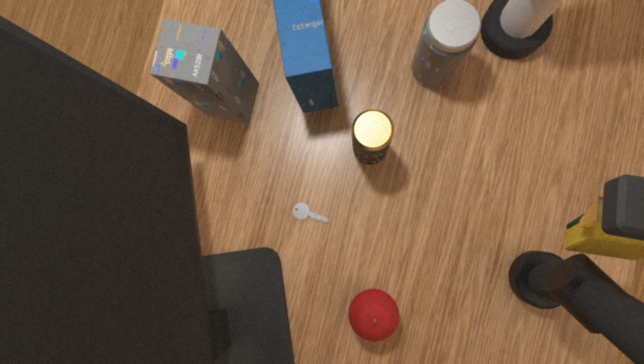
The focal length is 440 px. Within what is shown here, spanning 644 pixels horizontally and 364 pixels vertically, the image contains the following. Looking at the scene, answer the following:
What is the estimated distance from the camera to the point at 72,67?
34.7 cm

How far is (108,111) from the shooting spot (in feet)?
1.28

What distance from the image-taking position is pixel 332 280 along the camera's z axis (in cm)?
65.6

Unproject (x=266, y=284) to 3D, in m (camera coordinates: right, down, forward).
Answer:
(-0.083, 0.154, 0.653)

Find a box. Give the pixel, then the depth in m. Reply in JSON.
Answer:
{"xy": [205, 70], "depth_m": 0.497}

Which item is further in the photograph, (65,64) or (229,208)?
(229,208)

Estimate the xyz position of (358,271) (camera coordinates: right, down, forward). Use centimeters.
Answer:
(5.5, 13.5, 65.4)

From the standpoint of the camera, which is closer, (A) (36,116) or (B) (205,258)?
(A) (36,116)

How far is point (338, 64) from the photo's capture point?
0.69m

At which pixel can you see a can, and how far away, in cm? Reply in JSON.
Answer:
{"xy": [371, 136], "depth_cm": 53.7}

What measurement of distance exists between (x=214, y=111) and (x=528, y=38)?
47.0cm

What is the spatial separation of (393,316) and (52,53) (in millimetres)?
484

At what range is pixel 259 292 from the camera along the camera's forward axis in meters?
0.65

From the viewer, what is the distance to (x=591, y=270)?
0.47 metres

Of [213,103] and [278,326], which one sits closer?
[213,103]

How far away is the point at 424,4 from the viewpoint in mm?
686

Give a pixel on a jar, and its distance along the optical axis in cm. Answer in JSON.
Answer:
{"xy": [445, 42], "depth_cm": 52.4}

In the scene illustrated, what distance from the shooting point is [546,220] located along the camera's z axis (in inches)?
25.13

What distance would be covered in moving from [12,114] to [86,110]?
8.3 cm

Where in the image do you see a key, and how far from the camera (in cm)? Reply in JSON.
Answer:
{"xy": [306, 212], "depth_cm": 66.5}

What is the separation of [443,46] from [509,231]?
294 mm
